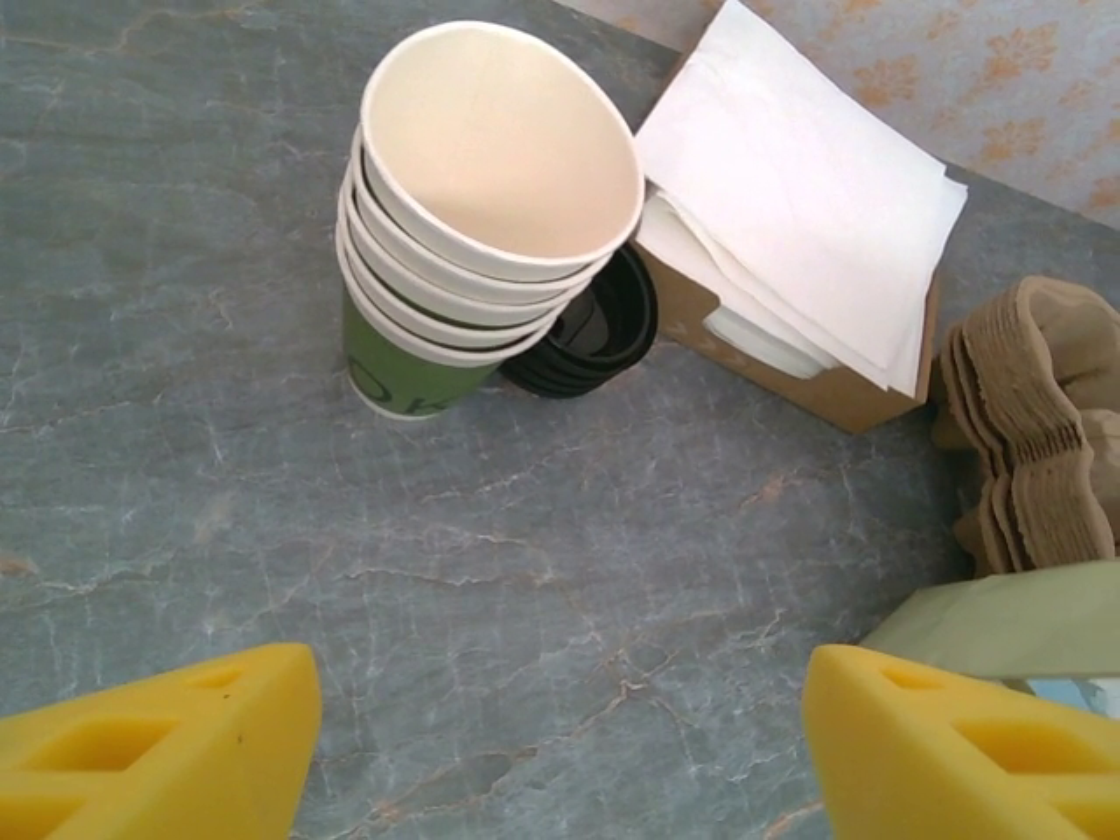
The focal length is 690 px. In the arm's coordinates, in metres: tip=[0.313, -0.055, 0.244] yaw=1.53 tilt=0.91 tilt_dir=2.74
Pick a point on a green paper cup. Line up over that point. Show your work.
Green paper cup: pixel (410, 377)
Spot straight below the gripper: (342, 692)
Gap right in the picture ≈ 0.005 m
Gap up in the picture ≈ 0.118 m
Picture right, in the arm's axes = (cos(yaw), sin(yaw)) = (cos(1.53), sin(1.53)) = (0.041, 0.999)
Picture up, in the arm's axes = (-sin(yaw), cos(yaw)) = (-0.999, 0.041)
Move = gap right × picture right + gap up × picture up = 0.005 × (0.041, 0.999) + 0.118 × (-0.999, 0.041) = (-0.118, 0.010) m
New position = tip + move = (0.313, -0.055) + (-0.118, 0.010) = (0.195, -0.045) m
Length of the move = √((-0.118)² + 0.010²) = 0.118 m
Lined up before moving (within 0.02 m)? 0.118 ≥ 0.02, so no
